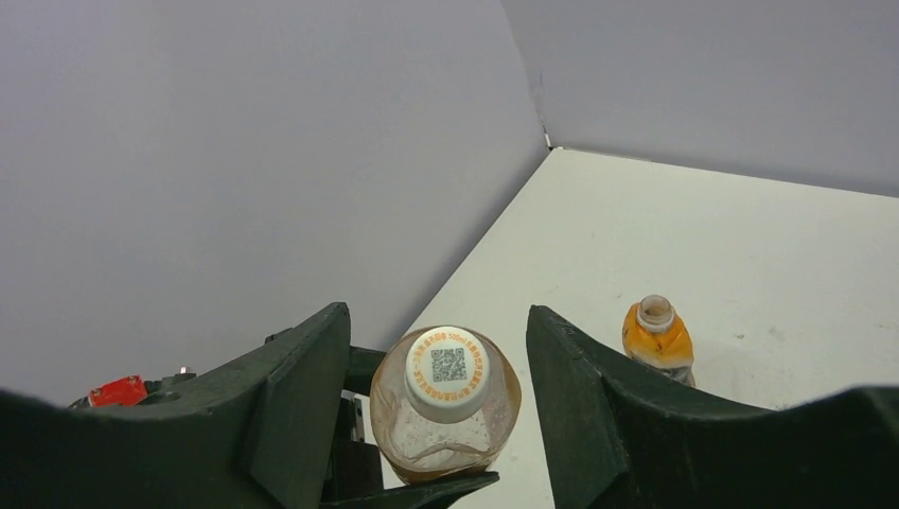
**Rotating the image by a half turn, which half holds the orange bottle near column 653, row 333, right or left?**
Left.

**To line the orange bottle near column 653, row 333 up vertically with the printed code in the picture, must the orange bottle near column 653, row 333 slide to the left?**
Yes.

